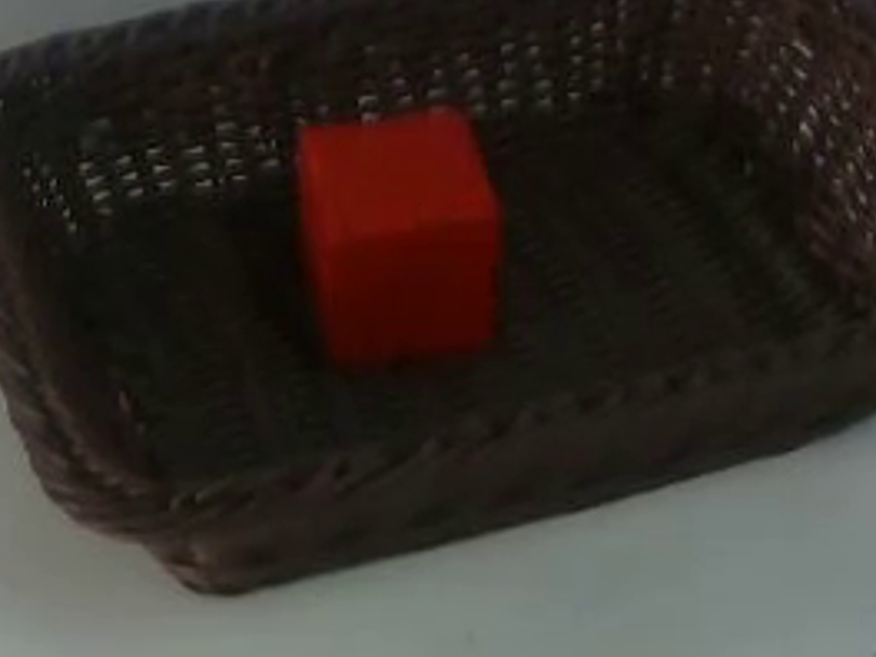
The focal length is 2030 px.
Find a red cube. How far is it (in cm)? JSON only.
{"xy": [399, 233], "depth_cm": 56.1}
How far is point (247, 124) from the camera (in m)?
0.629
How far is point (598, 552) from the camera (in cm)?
58.0
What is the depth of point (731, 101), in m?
0.659
